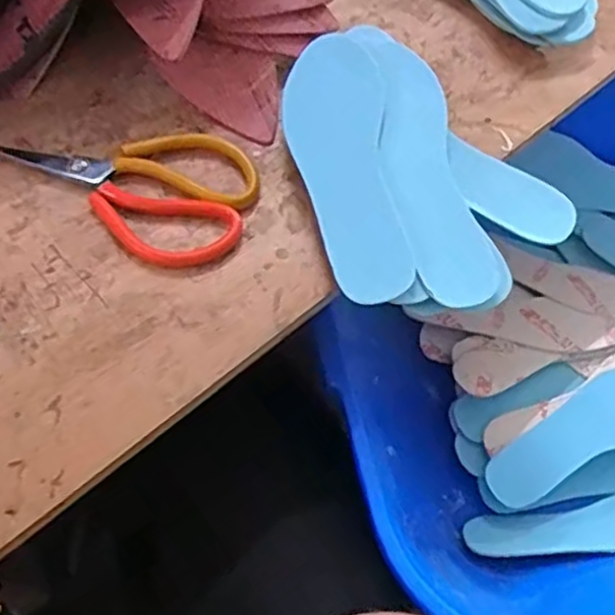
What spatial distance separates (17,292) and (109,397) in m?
0.099

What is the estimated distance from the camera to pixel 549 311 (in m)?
0.691

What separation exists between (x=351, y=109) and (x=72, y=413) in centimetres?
27.4

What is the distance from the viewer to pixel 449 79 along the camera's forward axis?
55.8 centimetres

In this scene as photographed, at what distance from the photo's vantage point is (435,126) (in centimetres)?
49.6

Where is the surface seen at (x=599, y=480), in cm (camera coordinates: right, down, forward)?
(26.7, 15.7, 63.6)

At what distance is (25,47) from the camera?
518mm

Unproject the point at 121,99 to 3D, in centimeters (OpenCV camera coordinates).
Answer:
(-14.1, -16.0, 55.0)

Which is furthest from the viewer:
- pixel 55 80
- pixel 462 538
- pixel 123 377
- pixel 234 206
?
pixel 462 538

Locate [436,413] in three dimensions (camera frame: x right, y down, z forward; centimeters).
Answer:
(12.2, 9.9, 66.1)

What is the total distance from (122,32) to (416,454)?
0.417m

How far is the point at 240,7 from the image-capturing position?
0.528 metres

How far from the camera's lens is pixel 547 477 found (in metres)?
0.623

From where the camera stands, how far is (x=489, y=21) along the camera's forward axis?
0.582m

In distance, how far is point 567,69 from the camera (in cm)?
55.9

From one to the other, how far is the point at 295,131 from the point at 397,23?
16.1 cm

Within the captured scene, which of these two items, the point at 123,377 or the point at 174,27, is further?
the point at 174,27

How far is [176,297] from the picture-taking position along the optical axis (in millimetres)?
462

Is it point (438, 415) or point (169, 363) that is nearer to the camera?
point (169, 363)

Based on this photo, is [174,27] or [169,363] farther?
[174,27]

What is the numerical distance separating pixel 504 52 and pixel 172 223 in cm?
30.6

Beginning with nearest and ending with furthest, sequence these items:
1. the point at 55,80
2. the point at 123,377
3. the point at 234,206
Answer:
the point at 123,377 → the point at 234,206 → the point at 55,80

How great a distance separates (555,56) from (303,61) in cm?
21.1
